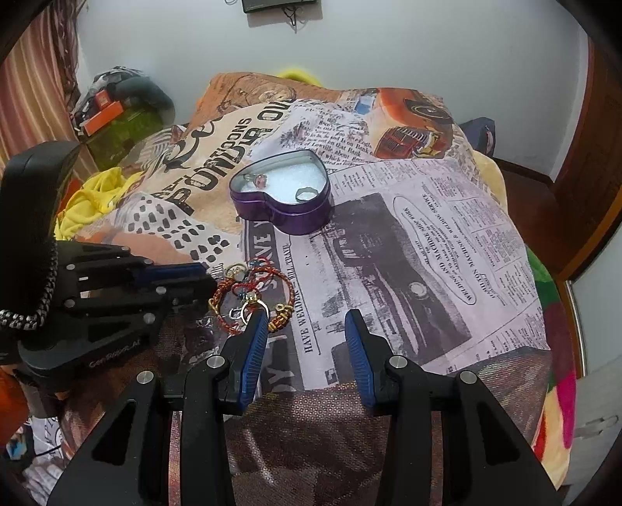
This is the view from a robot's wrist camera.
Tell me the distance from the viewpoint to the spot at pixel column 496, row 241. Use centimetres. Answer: 18.6 cm
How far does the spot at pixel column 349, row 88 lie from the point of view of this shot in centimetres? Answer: 112.4 cm
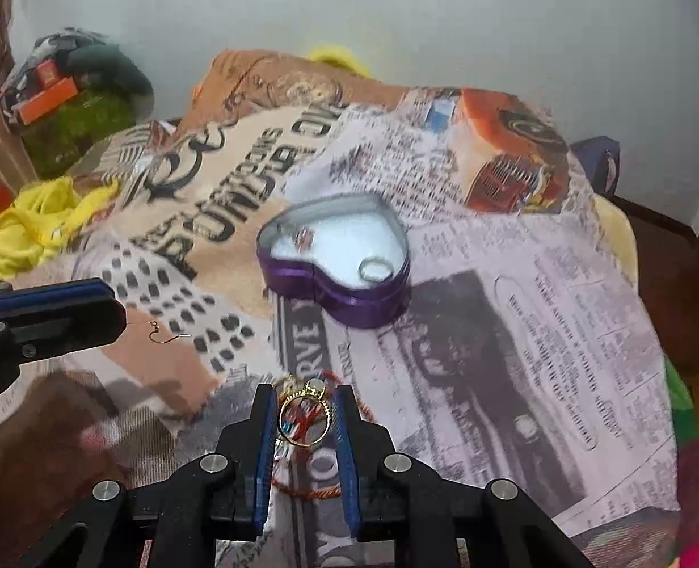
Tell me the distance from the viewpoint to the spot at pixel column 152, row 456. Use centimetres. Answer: 12.7 cm
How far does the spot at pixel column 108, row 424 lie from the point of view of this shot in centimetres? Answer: 12.7 cm
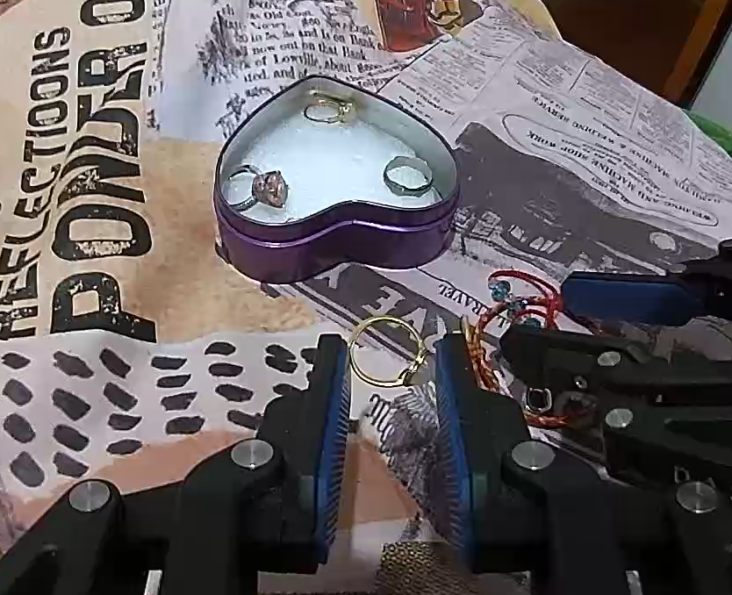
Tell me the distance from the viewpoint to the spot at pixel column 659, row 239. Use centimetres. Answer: 23.2 cm
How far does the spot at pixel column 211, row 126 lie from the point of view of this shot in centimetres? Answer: 25.4 cm
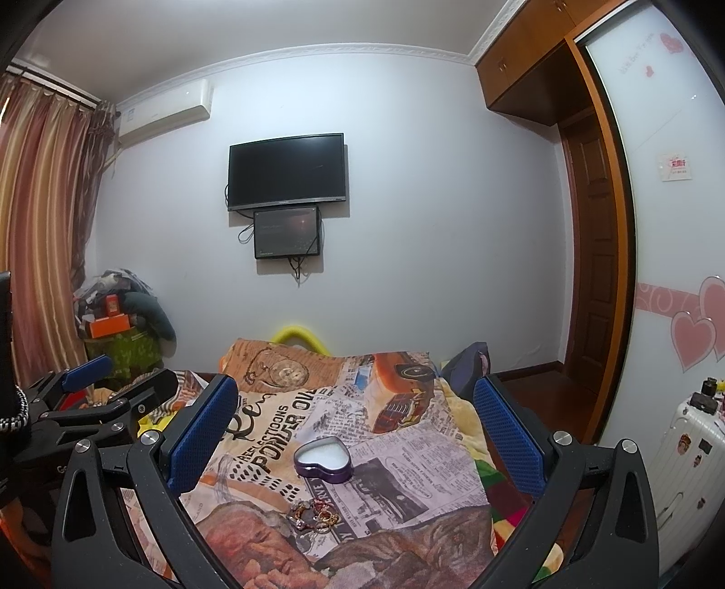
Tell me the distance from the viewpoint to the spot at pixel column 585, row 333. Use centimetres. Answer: 153.1 cm
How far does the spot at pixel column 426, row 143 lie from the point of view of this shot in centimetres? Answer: 157.6 cm
